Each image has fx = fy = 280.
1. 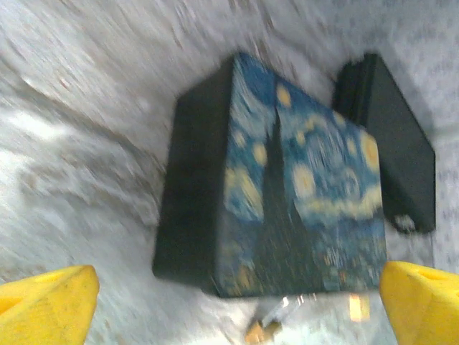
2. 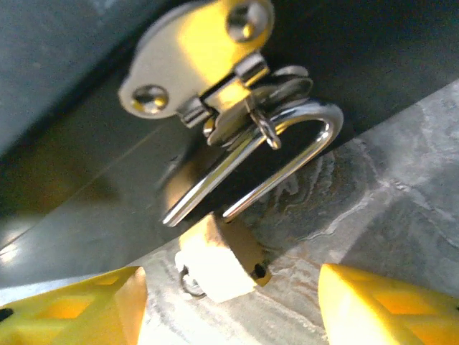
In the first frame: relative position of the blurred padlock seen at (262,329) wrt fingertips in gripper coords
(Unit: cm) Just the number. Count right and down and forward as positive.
2.5, 17.2, 10.4
